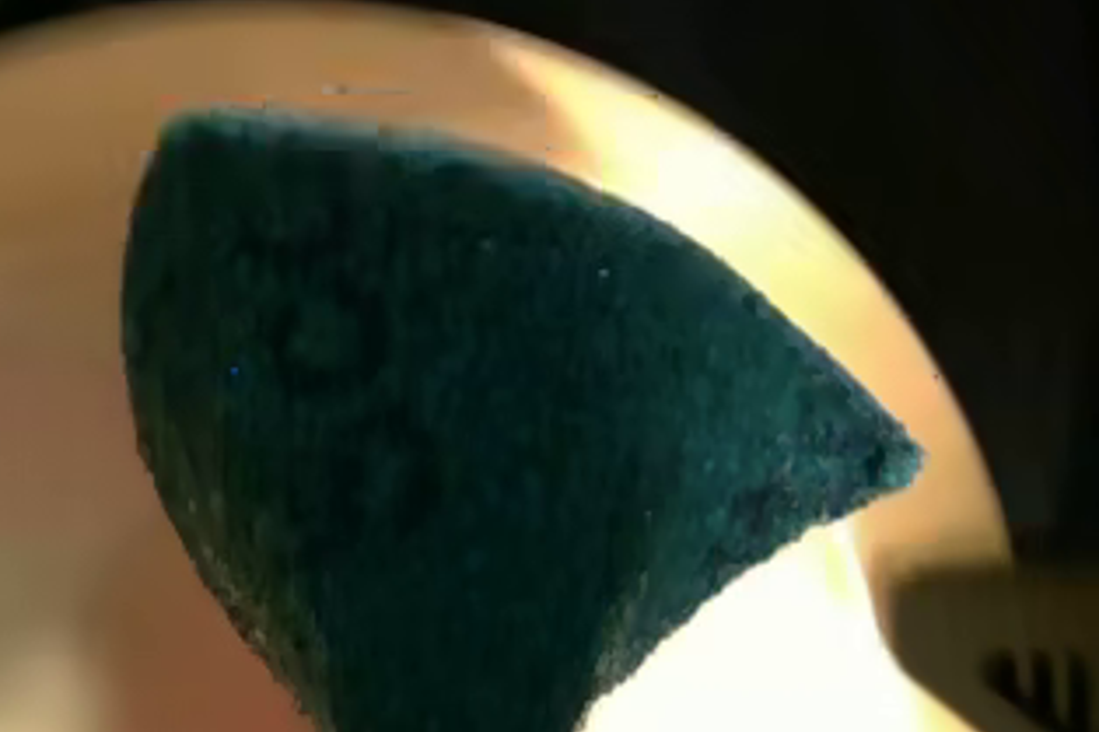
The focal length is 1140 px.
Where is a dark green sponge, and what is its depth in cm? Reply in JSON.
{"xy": [498, 425], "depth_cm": 7.4}
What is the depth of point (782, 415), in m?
0.08
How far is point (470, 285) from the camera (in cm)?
7.3
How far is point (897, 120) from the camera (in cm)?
17.2
